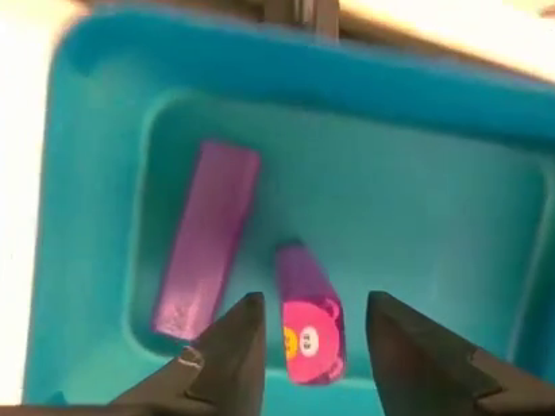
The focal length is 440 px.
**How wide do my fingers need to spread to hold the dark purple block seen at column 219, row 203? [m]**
0.022 meters.

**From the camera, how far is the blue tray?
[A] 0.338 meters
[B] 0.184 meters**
[B]

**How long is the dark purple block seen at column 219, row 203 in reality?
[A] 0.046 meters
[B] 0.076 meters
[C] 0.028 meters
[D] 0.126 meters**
[B]

